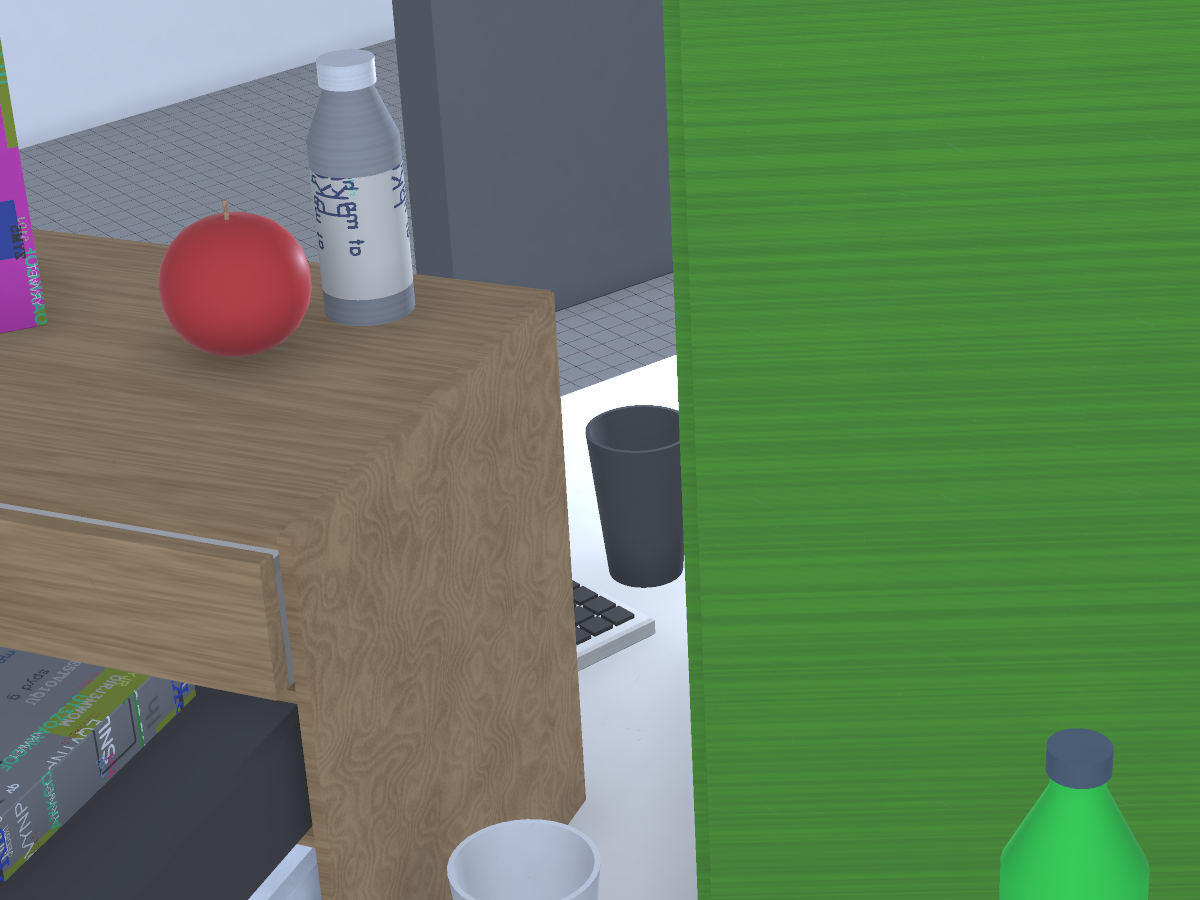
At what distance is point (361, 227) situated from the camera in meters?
1.255

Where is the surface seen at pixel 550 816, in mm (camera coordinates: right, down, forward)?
(-29, 213, 1405)

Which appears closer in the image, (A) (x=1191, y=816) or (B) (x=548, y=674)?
(A) (x=1191, y=816)

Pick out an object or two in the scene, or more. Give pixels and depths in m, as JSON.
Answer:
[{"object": "bottle", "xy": [358, 196], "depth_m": 1.247}]

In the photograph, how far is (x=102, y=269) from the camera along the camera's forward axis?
1.371 meters

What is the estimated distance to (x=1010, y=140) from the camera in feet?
3.553

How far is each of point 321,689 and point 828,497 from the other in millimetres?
260

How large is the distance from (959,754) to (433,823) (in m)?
0.274

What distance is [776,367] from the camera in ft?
3.728

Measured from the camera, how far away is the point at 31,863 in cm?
113.2

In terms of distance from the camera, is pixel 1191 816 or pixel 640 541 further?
pixel 640 541

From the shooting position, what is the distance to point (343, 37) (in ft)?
16.568

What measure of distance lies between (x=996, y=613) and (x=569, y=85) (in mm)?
2537

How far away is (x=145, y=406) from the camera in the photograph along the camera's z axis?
47.37 inches

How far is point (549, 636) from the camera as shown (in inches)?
53.79

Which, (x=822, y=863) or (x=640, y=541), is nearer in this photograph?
(x=822, y=863)

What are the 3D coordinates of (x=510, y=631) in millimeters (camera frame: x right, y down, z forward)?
(-49, 99, 1314)

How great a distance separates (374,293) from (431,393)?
9.7 centimetres
